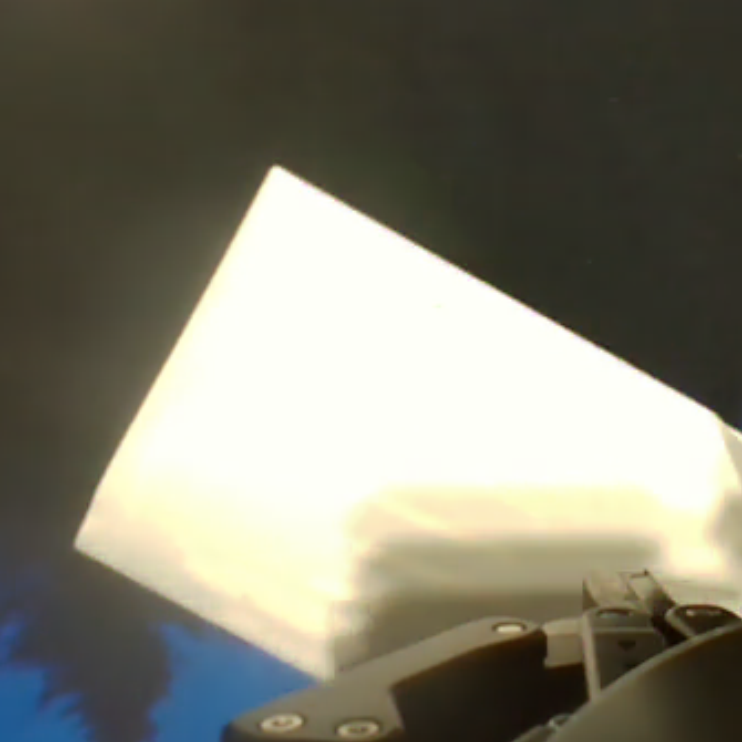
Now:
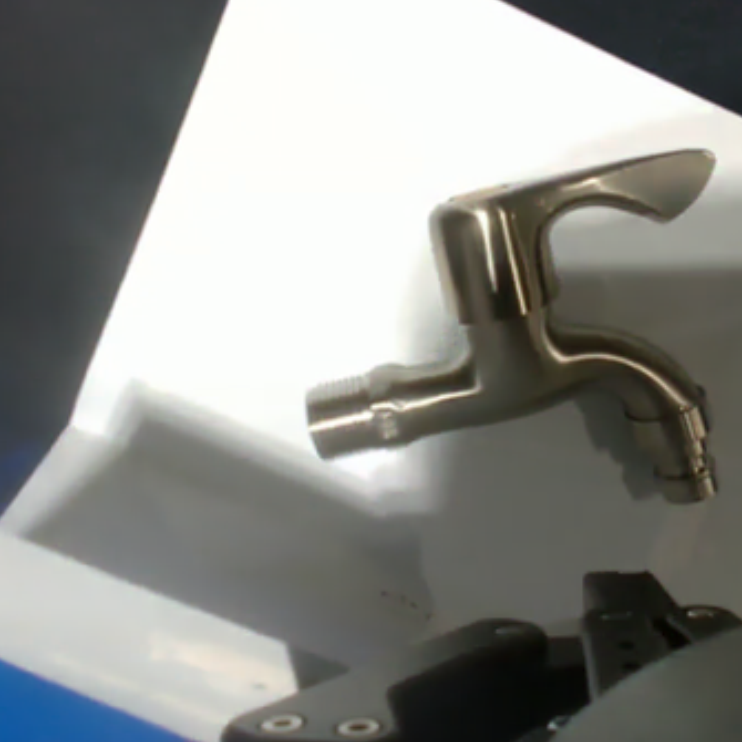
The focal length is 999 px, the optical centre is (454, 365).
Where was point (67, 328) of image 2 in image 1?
[88, 469]
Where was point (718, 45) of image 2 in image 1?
[592, 307]
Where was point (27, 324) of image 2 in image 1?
[56, 463]
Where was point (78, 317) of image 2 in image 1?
[98, 461]
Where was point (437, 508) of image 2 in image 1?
[364, 639]
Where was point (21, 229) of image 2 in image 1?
[66, 389]
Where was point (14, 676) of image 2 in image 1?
out of view
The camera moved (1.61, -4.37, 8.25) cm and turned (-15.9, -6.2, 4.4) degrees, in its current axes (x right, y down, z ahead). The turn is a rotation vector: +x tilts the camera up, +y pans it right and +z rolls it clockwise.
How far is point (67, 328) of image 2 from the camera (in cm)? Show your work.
Match in image 1: (88, 469)
Lens distortion: small
Without the rotation = (88, 469) rotated by (15.9, 6.2, -4.4) degrees = (203, 214)
Disparity in x = 203 − 67 = 136 px
Pixels from centre = 203 − 454 = -251 px
Depth = (focal length × move right − pixels from centre × move ahead) / disparity = (999 × 1.61 − (-251) × 8.25) / 136 = (1608.39 − (-2070.75)) / 136 = 3679.14 / 136 = 27.1 cm
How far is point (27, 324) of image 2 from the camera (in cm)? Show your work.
Match in image 1: (56, 463)
Lens distortion: small
Without the rotation = (56, 463) rotated by (15.9, 6.2, -4.4) degrees = (172, 211)
Disparity in x = 172 − 27 = 145 px
Pixels from centre = 172 − 454 = -282 px
Depth = (focal length × move right − pixels from centre × move ahead) / disparity = (999 × 1.61 − (-282) × 8.25) / 145 = (1608.39 − (-2326.5)) / 145 = 3934.89 / 145 = 27.1 cm
